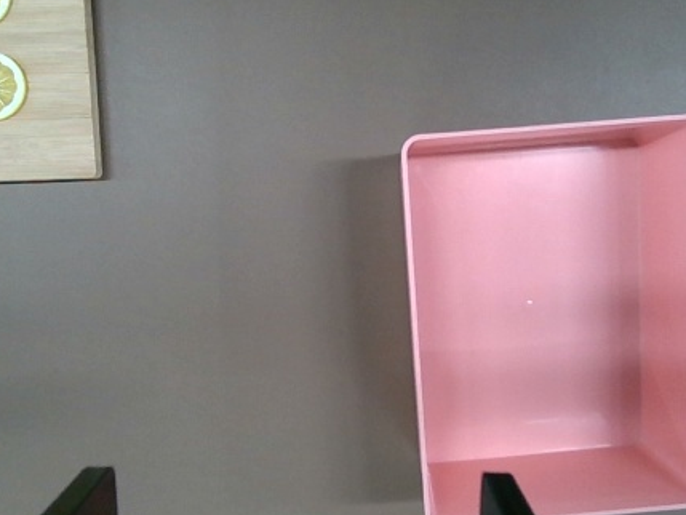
### Tell me the distance from the viewpoint to pixel (469, 35). (Unit: meters) Answer in a sentence.
The depth is 0.553 m.

### how far apart pixel (111, 434) and pixel (216, 3)
(Unit: meters) Answer in a sentence.
I get 0.410 m.

### For this image, determine the depth of pixel (75, 162). (Unit: meters) Tell me briefly.
0.545 m, roughly.

### Along the viewing direction, how far away is pixel (413, 50)? (Unit: meters) Answer in a sentence.
I'd say 0.554 m.

### what depth is pixel (111, 434) at
(Unit: meters) Answer in a sentence.
Pixel (111, 434) sits about 0.589 m away.

### What's the camera's distance to pixel (98, 501)? (Unit: meters) Tell me briefly.
Somewhere near 0.139 m.

### Estimate how far from the lens pixel (216, 3) is. (Unit: meters) Tell me briefly.
Close to 0.545 m.

### How far does pixel (138, 479) lie from the point of view of this shot? (Unit: meters) Answer in a sentence.
Its depth is about 0.594 m.

